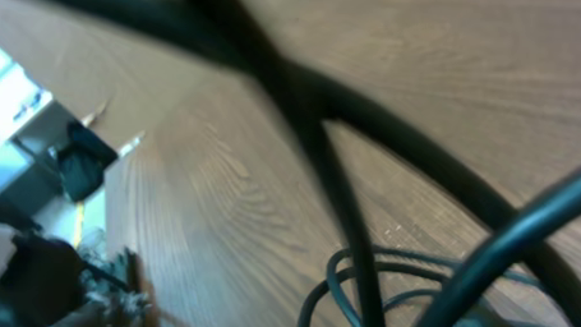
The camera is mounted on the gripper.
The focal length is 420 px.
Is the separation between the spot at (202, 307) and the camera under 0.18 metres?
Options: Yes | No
No
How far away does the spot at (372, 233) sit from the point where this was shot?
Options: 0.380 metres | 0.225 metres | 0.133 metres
0.380 metres
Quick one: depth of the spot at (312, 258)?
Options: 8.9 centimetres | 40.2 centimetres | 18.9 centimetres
40.2 centimetres
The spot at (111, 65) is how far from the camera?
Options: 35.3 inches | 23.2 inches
35.3 inches
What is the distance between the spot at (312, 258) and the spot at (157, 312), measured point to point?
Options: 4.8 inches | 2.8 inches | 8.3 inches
8.3 inches
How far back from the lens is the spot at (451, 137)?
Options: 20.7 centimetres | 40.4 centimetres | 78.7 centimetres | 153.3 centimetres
40.4 centimetres
